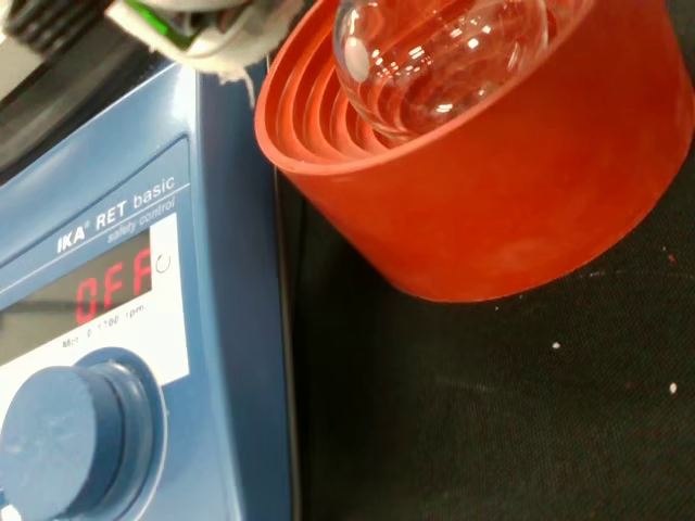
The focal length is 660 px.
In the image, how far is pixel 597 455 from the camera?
0.392 feet

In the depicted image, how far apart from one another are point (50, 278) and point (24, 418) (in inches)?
1.76

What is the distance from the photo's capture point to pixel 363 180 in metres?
0.130

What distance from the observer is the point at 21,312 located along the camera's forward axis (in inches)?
6.88

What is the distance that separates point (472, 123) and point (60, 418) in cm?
9.9

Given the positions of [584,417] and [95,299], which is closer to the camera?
[584,417]

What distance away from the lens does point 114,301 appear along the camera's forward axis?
6.11 inches

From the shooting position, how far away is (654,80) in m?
0.132

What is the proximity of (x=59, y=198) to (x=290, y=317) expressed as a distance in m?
0.073

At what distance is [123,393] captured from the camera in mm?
139

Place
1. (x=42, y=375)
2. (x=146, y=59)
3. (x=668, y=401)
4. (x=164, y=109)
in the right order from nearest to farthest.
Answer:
(x=668, y=401) → (x=42, y=375) → (x=164, y=109) → (x=146, y=59)

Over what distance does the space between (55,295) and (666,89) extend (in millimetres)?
149

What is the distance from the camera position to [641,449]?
116 mm

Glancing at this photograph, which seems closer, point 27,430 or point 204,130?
point 27,430

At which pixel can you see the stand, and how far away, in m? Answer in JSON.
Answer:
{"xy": [490, 185], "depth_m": 0.127}

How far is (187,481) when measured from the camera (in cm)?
12.9

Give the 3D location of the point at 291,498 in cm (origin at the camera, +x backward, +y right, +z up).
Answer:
(-13.3, -1.2, -4.7)

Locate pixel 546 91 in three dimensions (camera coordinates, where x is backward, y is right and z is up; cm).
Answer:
(-11.7, 3.4, 3.0)
